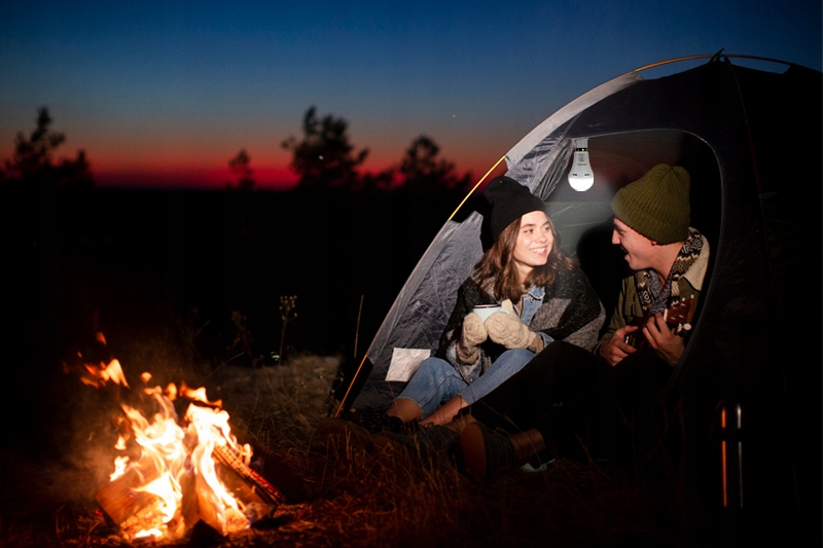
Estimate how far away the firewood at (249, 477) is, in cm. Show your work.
Edge pixels: (214, 447), (281, 502)
Real size ≈ 35.8 cm
Size in the image = √((281 - 214)² + (502 - 447)²) = 87 px
Focal length ≈ 630 px
Distance from the camera = focal length × real size / size in the image = 630 × 35.8 / 87 = 259.2 cm
